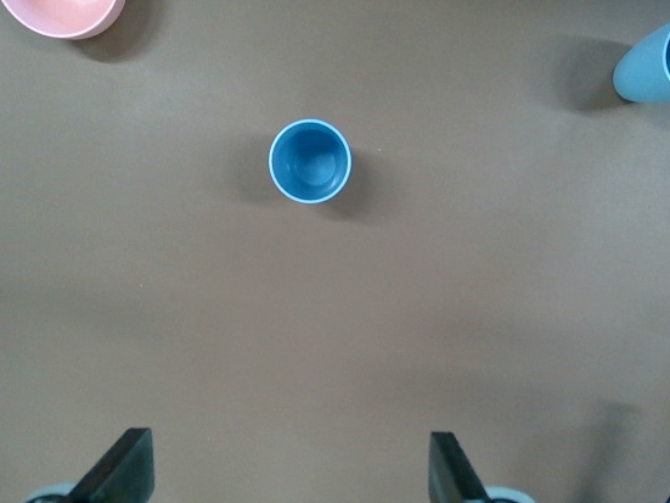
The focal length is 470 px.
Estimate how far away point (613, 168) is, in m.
0.542
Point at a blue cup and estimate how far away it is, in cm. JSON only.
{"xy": [311, 160], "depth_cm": 54.9}
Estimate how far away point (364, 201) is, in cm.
56.0
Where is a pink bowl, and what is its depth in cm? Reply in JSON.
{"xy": [73, 7], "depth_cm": 51.7}
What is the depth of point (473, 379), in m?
0.598
